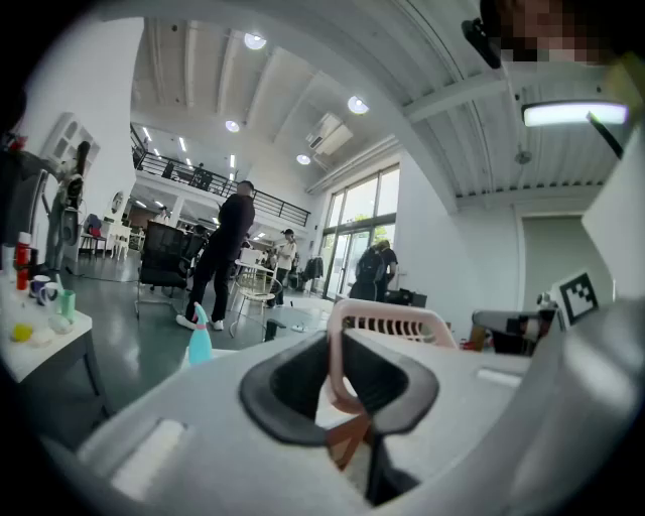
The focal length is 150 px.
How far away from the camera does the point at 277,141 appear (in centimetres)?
523.4

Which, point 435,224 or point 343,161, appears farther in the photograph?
point 343,161

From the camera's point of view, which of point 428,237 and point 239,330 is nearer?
point 239,330

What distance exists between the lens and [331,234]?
5.720 metres

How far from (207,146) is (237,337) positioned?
7329 millimetres

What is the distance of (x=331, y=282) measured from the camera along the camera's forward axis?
501.4cm

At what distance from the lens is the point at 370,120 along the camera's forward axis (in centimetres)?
362.3

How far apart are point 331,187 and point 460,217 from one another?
4844 mm

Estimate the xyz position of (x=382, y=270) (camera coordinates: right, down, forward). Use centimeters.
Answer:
(58.7, 17.9, 162.0)

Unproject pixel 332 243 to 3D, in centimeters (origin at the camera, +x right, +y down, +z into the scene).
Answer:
(10.5, -40.3, 550.8)

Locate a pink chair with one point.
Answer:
(385, 308)

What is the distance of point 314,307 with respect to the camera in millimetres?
3492

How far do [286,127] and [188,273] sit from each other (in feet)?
18.670

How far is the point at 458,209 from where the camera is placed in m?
2.104

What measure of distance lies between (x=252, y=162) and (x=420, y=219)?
21.062ft

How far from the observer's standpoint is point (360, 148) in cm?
466.6

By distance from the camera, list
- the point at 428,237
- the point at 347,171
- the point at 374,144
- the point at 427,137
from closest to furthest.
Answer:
the point at 427,137, the point at 428,237, the point at 374,144, the point at 347,171

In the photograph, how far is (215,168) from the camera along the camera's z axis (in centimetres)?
546.2
